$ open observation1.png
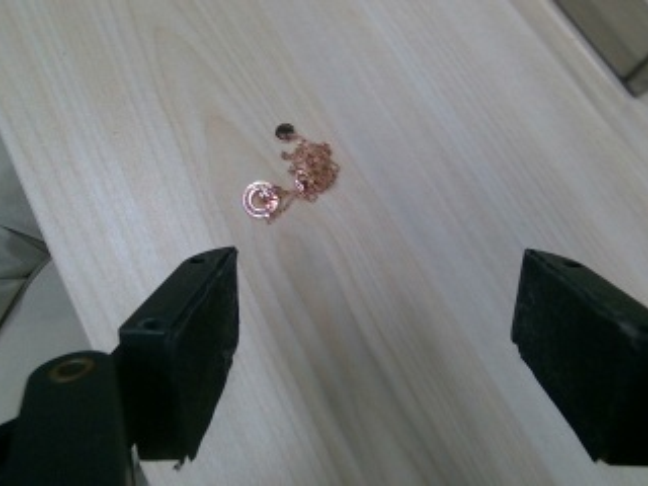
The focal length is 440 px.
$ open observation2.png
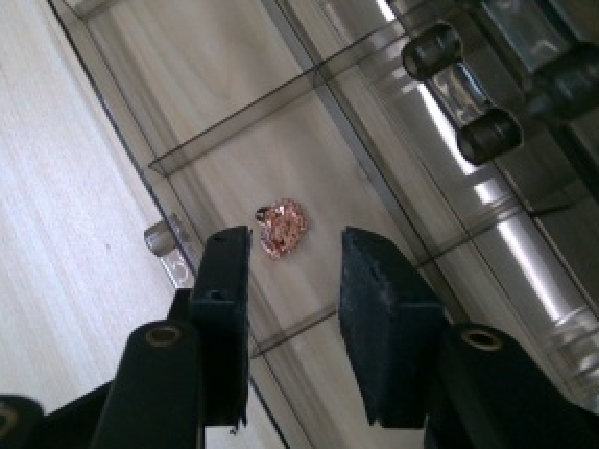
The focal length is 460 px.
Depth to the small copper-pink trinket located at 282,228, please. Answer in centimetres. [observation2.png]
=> 16.0 centimeters.
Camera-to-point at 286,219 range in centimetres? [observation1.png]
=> 14.9 centimeters.
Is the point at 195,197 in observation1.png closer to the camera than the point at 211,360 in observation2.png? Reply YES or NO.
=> NO.
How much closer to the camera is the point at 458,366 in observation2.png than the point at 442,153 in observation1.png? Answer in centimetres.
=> 8.6 centimeters.
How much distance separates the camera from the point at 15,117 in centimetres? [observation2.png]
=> 16.7 centimeters.
